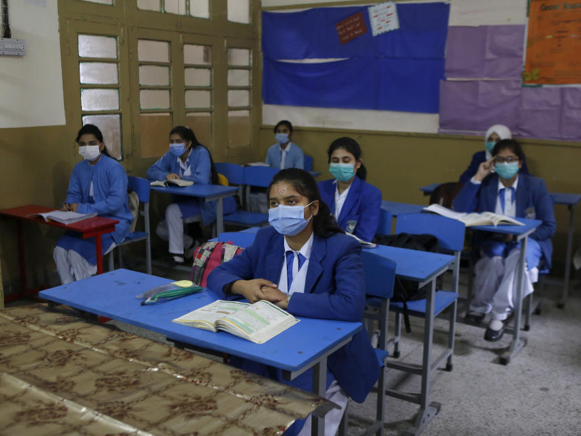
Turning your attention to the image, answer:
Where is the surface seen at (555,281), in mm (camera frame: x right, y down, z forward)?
(2294, 545, 5129)

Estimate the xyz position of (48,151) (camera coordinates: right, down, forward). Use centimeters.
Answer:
(-188, -52, 465)

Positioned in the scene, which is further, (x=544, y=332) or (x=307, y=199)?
(x=544, y=332)

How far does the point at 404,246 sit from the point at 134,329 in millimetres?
1743

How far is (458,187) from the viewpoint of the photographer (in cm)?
481

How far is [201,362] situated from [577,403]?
2.19m

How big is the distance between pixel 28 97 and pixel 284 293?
3.25 m

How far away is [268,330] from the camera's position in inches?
72.3

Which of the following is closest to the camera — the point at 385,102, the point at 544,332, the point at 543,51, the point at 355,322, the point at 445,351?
the point at 355,322

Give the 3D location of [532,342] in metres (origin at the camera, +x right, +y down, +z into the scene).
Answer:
(1.56, 0.80, 3.82)

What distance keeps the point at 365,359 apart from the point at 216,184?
3.31m

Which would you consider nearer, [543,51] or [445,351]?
[445,351]

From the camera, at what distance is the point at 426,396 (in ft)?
9.34

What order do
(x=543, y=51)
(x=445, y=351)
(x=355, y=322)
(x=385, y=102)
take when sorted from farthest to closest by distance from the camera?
1. (x=385, y=102)
2. (x=543, y=51)
3. (x=445, y=351)
4. (x=355, y=322)

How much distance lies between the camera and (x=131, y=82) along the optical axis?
5.25m

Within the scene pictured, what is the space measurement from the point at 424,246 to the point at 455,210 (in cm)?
103

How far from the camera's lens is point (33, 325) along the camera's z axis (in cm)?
201

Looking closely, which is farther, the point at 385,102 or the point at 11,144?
the point at 385,102

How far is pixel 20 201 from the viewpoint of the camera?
4.51 metres

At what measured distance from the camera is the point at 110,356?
179 cm

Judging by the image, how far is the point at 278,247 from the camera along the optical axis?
2.29 metres

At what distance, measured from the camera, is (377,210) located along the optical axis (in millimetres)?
3562

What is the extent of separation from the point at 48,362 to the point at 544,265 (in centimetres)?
332
